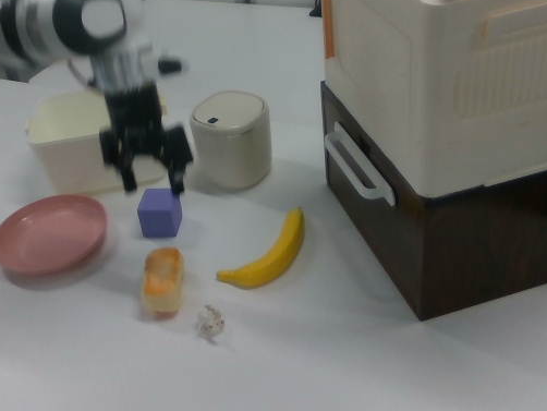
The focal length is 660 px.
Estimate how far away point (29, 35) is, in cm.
78.8
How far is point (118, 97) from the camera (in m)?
0.883
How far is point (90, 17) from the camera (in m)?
0.780
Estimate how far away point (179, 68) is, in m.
0.891
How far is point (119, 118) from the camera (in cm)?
89.4
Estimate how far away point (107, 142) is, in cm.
96.0
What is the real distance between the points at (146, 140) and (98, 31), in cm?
18.4
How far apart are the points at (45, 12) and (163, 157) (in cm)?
25.5
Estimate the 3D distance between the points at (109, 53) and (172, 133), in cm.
13.3
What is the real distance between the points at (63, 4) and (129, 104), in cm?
17.1
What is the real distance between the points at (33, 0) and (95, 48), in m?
0.090
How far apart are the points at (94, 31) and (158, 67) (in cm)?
12.2
